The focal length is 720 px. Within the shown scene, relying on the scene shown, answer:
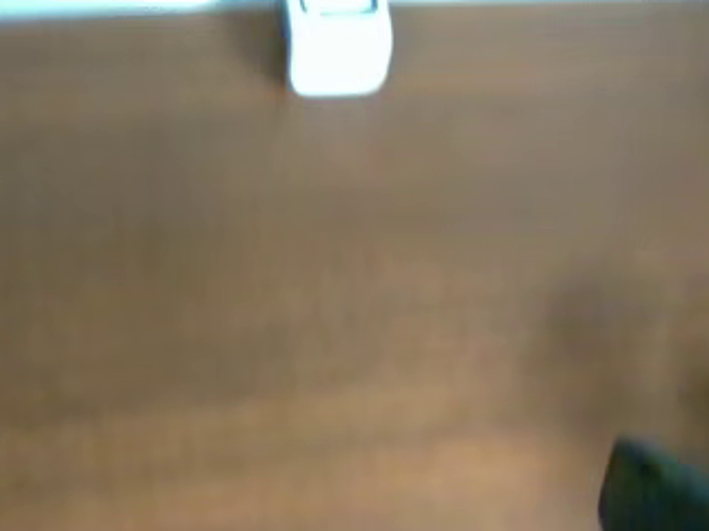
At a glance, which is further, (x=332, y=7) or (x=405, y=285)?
(x=332, y=7)

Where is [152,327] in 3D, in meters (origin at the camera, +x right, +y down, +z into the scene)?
(-0.143, 0.044, 0.496)

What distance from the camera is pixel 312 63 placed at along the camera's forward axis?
0.635 m

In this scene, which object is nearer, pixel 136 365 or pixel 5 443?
pixel 5 443

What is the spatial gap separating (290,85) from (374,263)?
204 mm

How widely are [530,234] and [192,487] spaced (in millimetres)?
336

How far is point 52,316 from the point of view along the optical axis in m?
0.485

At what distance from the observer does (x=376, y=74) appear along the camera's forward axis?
665 mm

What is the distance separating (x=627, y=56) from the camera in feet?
2.544

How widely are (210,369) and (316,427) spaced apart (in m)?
0.081

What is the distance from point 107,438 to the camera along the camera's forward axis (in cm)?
44.7

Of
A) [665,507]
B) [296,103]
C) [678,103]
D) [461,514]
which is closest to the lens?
[665,507]

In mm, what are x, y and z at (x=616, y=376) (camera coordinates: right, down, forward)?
(184, 78, 550)

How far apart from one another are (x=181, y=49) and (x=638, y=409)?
0.487 meters

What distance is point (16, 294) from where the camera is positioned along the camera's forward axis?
1.603 feet

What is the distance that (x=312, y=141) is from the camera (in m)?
0.625

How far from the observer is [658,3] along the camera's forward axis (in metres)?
0.843

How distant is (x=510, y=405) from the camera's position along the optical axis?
51.8 cm

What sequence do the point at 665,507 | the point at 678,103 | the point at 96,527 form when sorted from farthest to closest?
1. the point at 678,103
2. the point at 96,527
3. the point at 665,507

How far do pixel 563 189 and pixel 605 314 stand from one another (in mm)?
122

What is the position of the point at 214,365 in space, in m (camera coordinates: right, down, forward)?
(-0.097, 0.068, 0.490)

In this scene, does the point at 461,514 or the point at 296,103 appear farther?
the point at 296,103

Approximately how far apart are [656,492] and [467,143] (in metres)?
0.590
